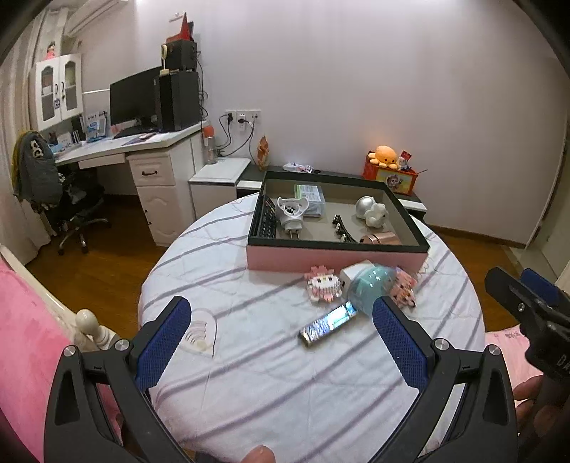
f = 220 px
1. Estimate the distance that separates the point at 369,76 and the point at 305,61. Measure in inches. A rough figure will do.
About 16 inches.
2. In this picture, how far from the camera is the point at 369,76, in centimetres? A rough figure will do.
Roughly 104 centimetres.
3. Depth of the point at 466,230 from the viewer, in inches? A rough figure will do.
About 62 inches from the camera.
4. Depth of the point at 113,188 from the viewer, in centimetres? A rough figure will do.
Approximately 175 centimetres.
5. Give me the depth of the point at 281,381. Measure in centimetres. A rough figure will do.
It's 19 centimetres away.
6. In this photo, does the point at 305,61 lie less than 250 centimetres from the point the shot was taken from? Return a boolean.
True
